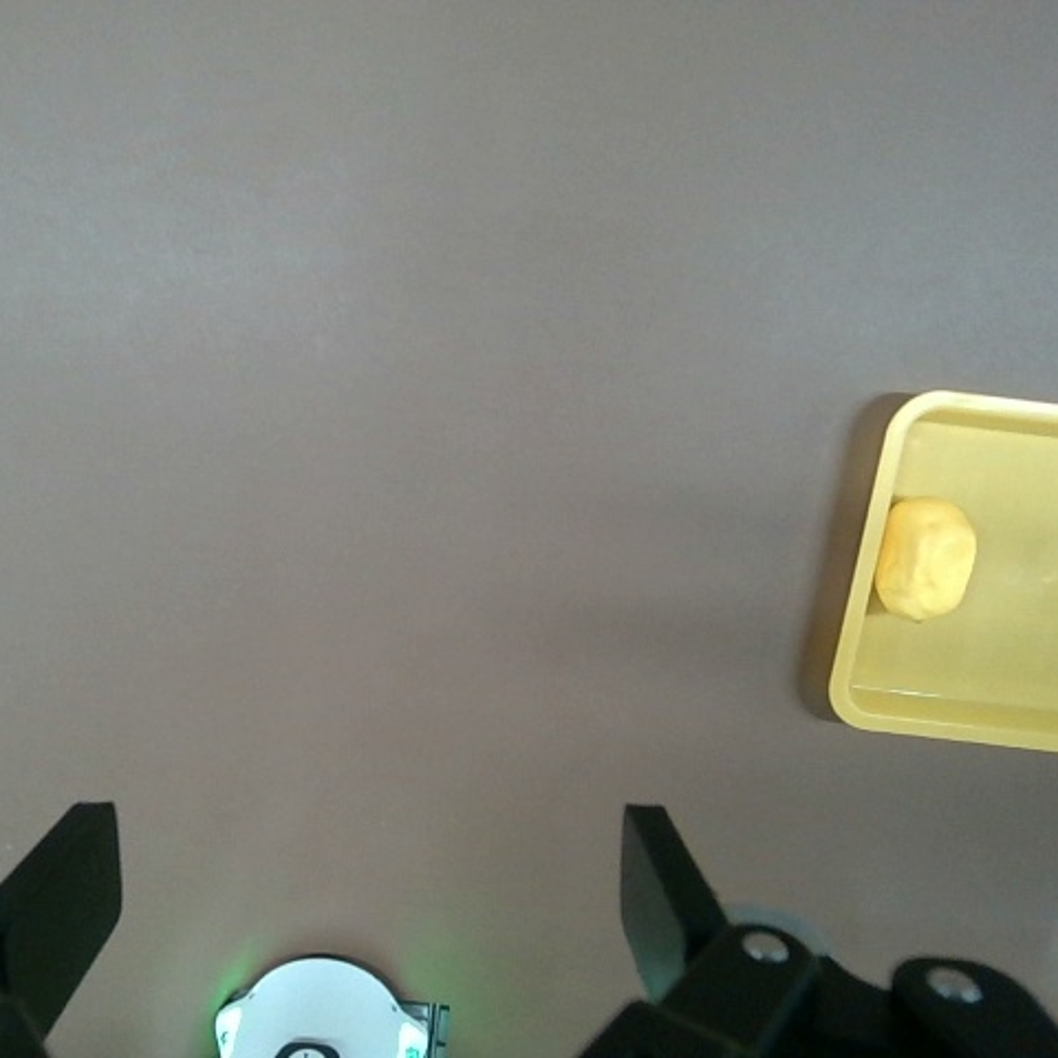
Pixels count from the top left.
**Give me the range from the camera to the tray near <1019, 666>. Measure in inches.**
26.5 in.

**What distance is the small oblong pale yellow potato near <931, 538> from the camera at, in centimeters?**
61.8 cm.

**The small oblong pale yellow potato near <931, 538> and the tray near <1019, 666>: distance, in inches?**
6.1 in.

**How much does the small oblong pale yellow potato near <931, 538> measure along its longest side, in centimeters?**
9.0 cm.

